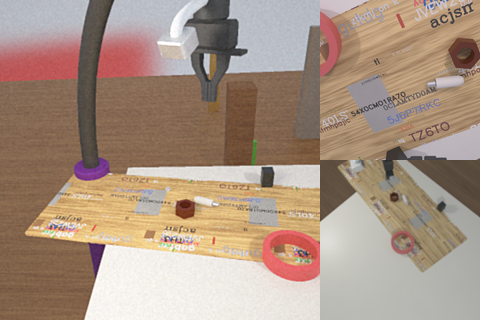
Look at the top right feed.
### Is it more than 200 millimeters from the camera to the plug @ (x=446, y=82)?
yep

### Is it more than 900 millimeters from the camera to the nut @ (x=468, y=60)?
nope

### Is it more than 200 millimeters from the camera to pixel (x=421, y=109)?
yep

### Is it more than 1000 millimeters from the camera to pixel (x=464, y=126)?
nope

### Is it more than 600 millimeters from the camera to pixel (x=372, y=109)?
nope

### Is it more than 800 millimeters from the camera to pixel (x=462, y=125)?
nope

